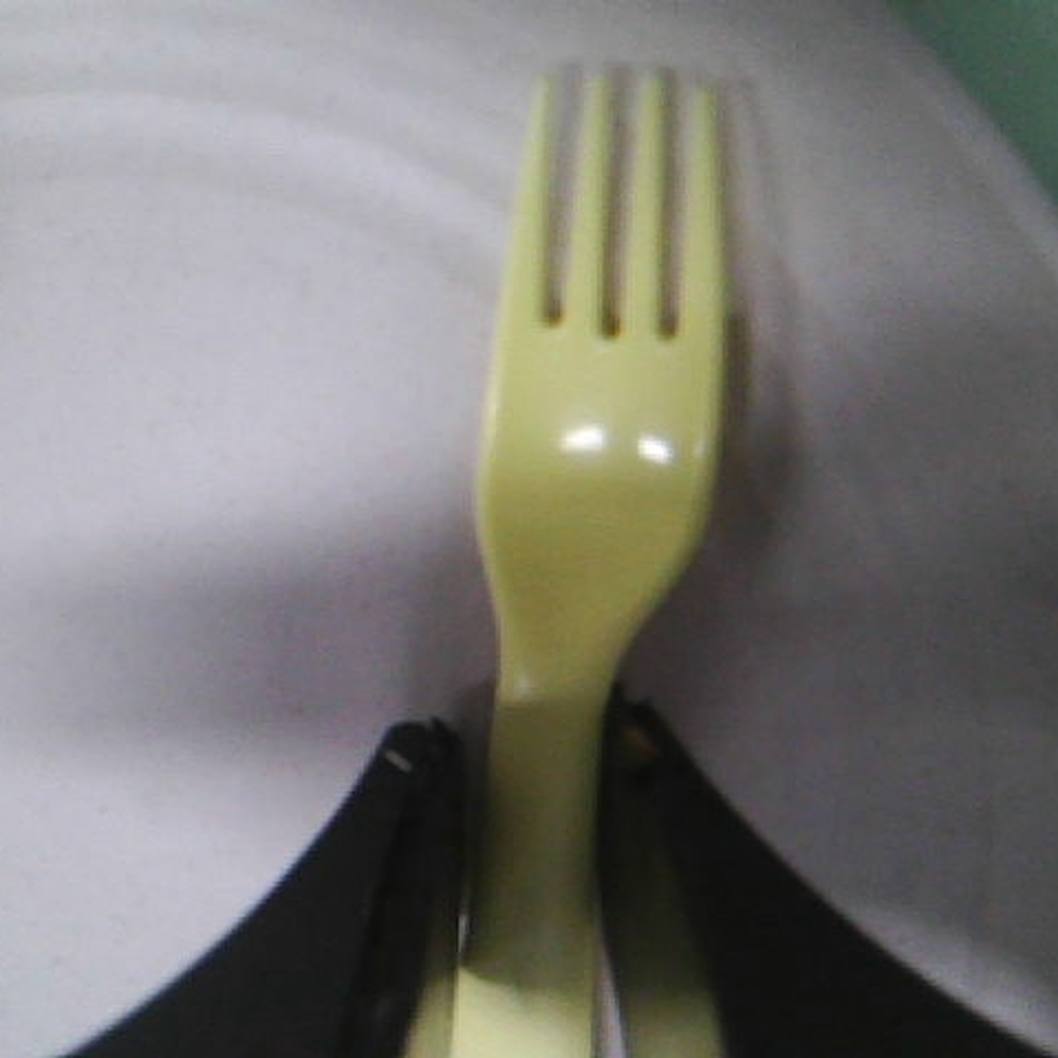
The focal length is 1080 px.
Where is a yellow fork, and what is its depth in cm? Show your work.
Position in the image: (605, 395)
Endpoints: (484, 558), (674, 579)
Size in pixels = √((674 − 484)² + (579 − 558)²) = 191 px
Physical size ≈ 1.9 cm
Depth = focal length × physical size / size in pixels = 1080 × 1.9 / 191 = 10.7 cm
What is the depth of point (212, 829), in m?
0.139
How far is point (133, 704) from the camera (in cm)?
13.7
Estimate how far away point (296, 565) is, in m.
0.128
